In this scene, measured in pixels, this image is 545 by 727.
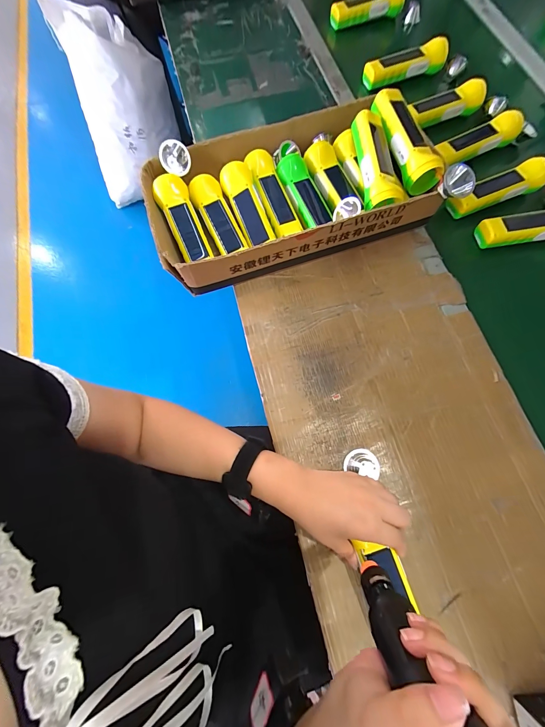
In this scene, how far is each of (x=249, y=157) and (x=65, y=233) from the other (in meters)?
1.729

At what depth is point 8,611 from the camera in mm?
135

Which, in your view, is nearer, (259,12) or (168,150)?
(168,150)

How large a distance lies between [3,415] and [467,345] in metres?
0.512

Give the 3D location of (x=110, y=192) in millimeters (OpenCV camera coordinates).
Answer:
(-749, -789, 1302)

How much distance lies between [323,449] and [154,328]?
1.542 m

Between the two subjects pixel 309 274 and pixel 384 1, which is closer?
pixel 309 274

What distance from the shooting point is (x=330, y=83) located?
2.018 ft

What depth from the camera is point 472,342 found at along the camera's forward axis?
419 millimetres

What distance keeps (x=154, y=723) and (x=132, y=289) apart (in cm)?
171.9

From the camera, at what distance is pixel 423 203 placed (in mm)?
415

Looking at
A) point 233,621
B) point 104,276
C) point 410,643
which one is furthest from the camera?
point 104,276

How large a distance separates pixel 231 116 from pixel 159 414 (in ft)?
2.144

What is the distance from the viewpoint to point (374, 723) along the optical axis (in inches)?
5.73

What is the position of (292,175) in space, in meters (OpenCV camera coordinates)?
(0.032, -0.296, 0.448)

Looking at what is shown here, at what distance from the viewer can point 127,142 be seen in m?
1.141

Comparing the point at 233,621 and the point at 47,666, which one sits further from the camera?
the point at 233,621

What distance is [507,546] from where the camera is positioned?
0.337m

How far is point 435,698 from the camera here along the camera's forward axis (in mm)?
141

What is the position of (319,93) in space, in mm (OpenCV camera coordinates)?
(101, -573, 602)

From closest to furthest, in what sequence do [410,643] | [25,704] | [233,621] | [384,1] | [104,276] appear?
[25,704] → [410,643] → [233,621] → [384,1] → [104,276]

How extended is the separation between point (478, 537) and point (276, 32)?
1.059m

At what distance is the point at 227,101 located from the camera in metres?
0.595
